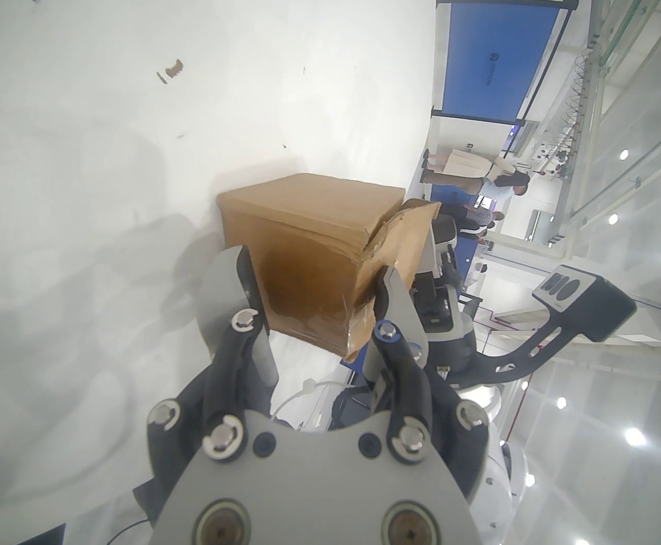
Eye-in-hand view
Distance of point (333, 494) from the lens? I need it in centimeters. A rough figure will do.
~5 centimeters
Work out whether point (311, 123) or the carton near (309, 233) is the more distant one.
point (311, 123)
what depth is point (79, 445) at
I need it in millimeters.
~97 millimeters
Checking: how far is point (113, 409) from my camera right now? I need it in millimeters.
~108 millimeters
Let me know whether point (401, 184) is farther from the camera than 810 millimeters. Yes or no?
no
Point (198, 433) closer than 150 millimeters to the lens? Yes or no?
yes
